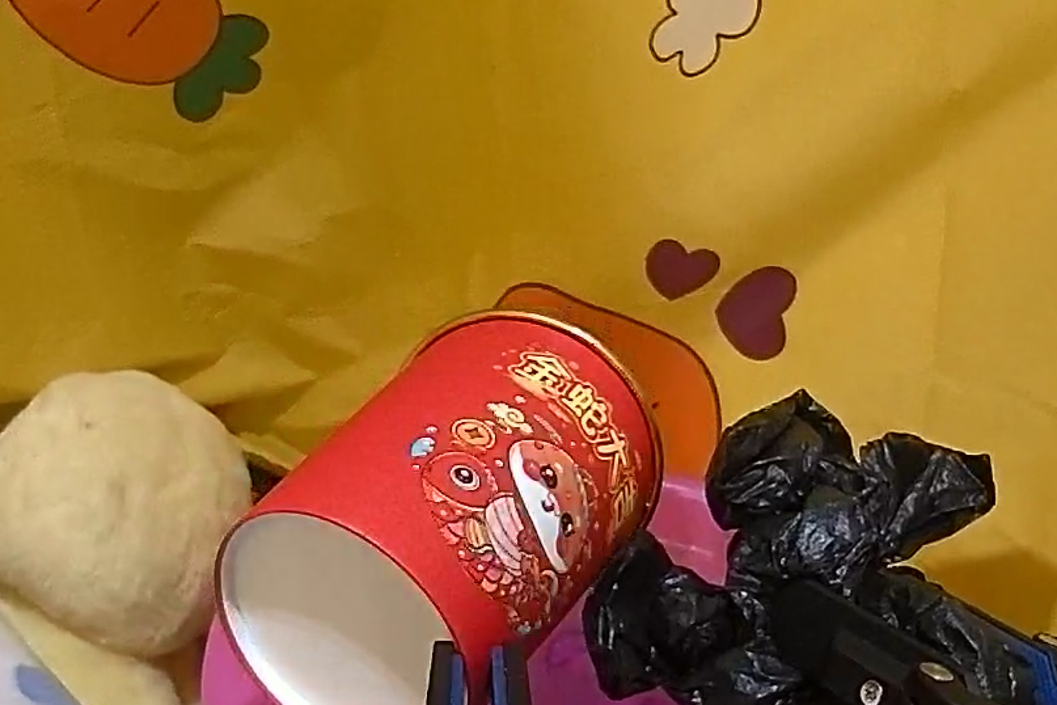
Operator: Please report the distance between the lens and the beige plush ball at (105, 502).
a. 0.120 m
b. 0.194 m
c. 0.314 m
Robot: c
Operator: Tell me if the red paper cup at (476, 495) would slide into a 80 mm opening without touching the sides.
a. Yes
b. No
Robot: a
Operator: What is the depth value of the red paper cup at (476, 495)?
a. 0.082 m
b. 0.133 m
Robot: b
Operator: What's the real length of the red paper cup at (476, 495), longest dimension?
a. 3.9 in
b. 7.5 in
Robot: a
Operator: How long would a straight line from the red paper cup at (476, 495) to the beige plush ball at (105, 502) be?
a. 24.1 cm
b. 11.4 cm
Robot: a
